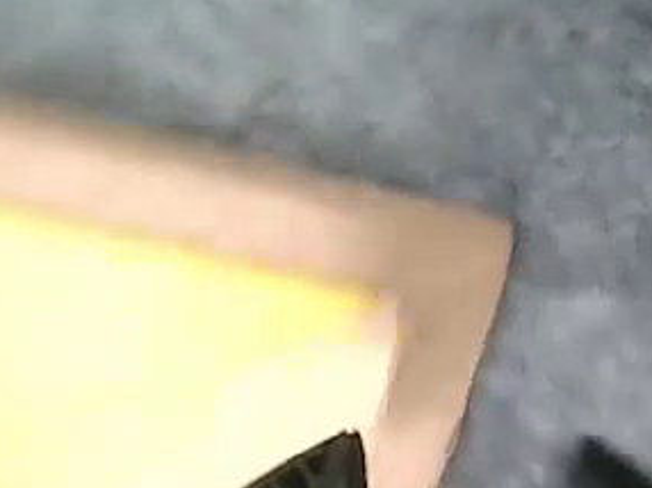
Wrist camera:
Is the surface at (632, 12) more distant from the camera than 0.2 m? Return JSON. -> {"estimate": false}
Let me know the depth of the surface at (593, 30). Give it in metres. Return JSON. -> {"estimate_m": 0.116}
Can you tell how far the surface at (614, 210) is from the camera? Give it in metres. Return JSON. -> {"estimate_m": 0.124}
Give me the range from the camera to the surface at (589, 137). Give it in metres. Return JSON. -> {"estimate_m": 0.121}
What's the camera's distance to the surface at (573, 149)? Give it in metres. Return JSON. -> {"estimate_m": 0.122}
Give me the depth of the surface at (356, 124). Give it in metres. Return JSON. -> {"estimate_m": 0.125}
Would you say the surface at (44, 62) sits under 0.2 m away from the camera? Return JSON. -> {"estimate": true}
